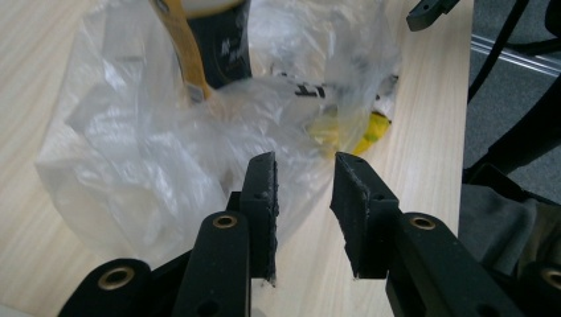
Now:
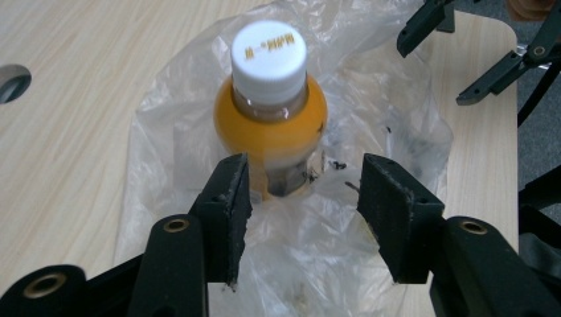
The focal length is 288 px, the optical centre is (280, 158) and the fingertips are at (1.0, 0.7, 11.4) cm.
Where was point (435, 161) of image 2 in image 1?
[381, 69]
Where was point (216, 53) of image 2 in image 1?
out of view
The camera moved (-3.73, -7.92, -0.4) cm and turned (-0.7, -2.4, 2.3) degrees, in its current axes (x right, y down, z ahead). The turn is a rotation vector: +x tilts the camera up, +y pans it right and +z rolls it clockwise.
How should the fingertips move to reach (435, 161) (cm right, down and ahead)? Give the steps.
Match in image 1: (381, 69)
Lens distortion: small
With the camera's turn undone = (381, 69) rotated by (0.7, 2.4, -2.3) degrees = (391, 59)
Disparity in y = 59 − 161 = -102 px
Pixels from centre = 59 − 158 = -99 px
Depth = (focal length × move down − pixels from centre × move ahead) / disparity = (288 × (-7.92) − (-99) × (-0.4)) / (-102) = (-2280.96 − 39.6) / (-102) = -2320.56 / (-102) = 22.8 cm
Right of the camera = (x − centre x) × depth / focal length = (435 − 280) × 22.8 / 288 = 12.3 cm
Down from the camera = (y − centre y) × depth / focal length = (161 − 158) × 22.8 / 288 = 0.2 cm
From the fingertips = (right, down, depth) − fingertips = (12.3, 0.2, 22.8) − (1.0, 0.7, 11.4) = (11.3, -0.5, 11.4) cm
Between the fingers? no
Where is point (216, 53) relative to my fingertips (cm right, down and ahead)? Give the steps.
Match in image 1: out of view, so can't triangulate
Depth by eye ≈ 25.2 cm
Right of the camera ≈ -5.7 cm
Down from the camera ≈ -9.3 cm
From the fingertips = (right, down, depth) − fingertips = (-5.7, -9.3, 25.2) − (1.0, 0.7, 11.4) = (-6.7, -10.0, 13.8) cm
Between the fingers? no
